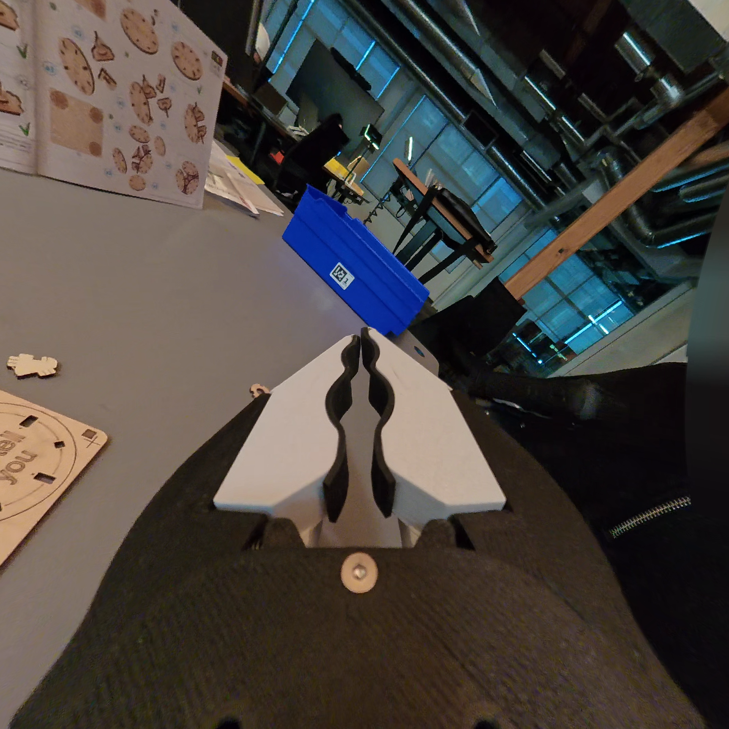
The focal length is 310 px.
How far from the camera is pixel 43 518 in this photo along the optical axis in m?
0.122

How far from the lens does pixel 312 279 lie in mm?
531

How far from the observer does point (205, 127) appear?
1.196 feet

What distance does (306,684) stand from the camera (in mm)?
39

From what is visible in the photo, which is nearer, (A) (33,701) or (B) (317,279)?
(A) (33,701)

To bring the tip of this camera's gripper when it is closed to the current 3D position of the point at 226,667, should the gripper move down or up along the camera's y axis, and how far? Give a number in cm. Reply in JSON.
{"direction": "down", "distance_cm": 5.5}

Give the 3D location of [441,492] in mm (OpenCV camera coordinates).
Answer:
(17, 28, 67)

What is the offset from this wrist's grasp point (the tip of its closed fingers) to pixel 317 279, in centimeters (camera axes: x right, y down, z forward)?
(-8.5, -13.9, 39.8)

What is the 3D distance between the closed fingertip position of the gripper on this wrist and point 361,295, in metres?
0.418

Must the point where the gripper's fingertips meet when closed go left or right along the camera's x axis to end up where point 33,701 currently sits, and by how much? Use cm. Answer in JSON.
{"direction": "left", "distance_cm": 4.5}

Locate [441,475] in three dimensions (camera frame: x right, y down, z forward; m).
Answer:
(0.018, 0.026, 0.070)

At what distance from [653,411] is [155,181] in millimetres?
562

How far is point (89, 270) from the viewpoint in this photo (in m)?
0.219

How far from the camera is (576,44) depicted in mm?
3026

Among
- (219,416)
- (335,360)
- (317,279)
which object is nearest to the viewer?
(335,360)

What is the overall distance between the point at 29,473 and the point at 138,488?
1.58 inches

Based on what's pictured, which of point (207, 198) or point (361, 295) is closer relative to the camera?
point (207, 198)

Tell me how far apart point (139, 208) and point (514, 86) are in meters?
5.143

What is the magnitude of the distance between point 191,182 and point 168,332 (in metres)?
0.260

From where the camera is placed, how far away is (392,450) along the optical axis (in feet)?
0.252

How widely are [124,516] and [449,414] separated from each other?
0.506 feet

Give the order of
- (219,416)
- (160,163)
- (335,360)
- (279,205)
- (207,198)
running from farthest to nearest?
(279,205) > (207,198) > (160,163) > (219,416) > (335,360)

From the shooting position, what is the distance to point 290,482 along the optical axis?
0.069 metres

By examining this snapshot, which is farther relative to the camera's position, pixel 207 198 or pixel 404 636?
pixel 207 198

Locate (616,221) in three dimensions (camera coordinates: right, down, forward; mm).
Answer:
(2807, -1595, 3403)

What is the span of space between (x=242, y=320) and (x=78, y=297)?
0.124 metres

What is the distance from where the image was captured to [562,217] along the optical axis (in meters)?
4.895
